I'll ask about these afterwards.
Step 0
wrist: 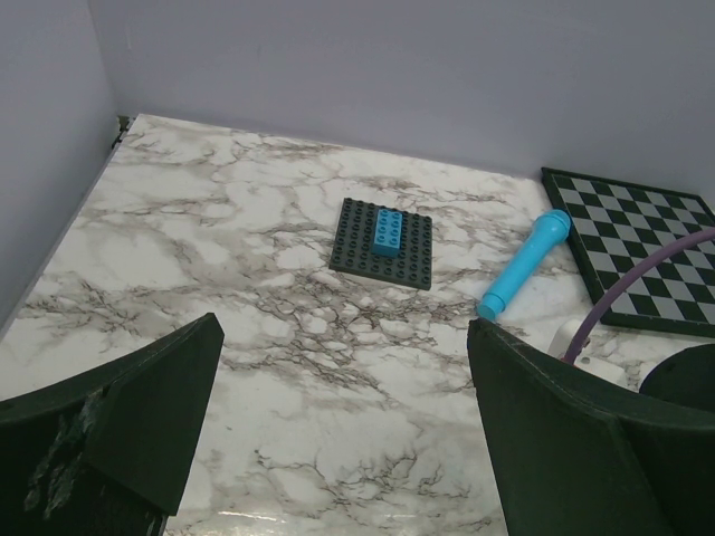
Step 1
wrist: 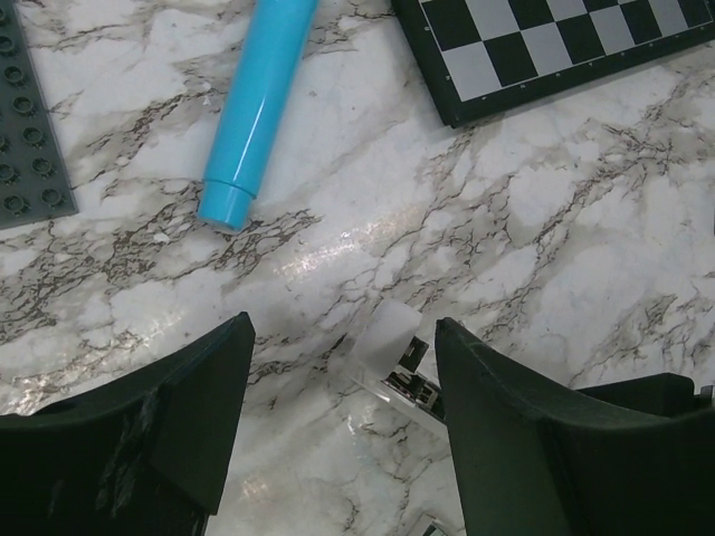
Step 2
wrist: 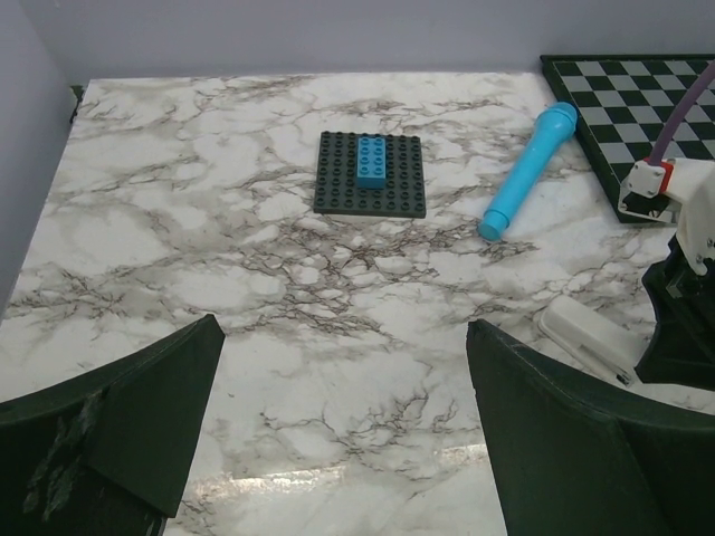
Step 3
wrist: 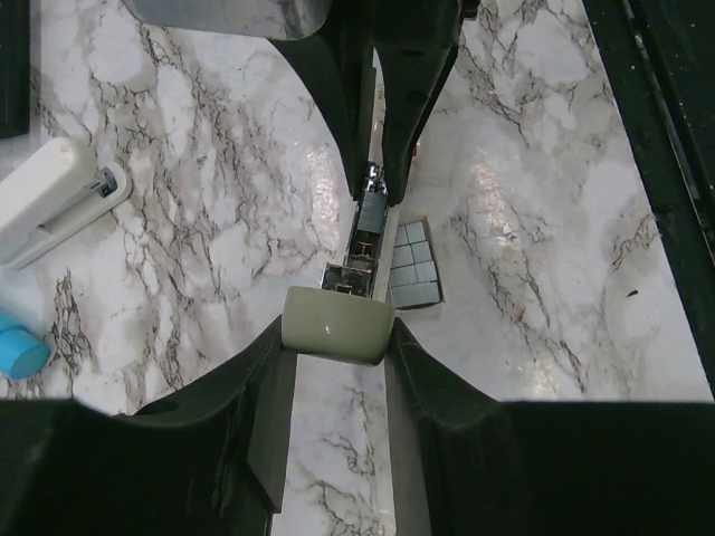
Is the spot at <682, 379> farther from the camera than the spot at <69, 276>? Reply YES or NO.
NO
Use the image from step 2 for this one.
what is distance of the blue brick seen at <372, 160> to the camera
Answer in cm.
50.6 centimetres
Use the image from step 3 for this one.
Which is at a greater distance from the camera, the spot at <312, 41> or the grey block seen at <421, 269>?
the grey block seen at <421, 269>
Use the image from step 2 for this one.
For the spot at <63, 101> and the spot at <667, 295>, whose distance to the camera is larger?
the spot at <63, 101>
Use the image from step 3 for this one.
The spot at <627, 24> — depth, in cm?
28.5 centimetres
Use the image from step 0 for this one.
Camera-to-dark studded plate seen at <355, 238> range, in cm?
56.4 centimetres
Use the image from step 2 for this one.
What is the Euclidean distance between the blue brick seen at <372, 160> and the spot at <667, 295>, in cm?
32.3 centimetres
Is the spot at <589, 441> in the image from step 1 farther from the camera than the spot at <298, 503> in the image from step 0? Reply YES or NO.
NO
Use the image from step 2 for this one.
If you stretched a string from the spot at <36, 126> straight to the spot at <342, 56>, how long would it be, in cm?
41.1 centimetres
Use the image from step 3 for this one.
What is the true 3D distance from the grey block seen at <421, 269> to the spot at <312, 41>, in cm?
15.3 centimetres
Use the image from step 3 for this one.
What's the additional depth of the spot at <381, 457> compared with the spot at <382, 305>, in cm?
12.2 centimetres
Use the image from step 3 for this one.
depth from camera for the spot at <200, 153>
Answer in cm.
30.1 centimetres
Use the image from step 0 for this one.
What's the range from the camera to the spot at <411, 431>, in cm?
42.5 centimetres
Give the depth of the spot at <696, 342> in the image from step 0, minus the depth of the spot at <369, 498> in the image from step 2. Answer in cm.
23.0 centimetres
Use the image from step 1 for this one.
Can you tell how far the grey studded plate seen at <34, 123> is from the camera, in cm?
22.2 centimetres
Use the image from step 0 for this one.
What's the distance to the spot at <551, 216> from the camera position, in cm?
62.5 centimetres
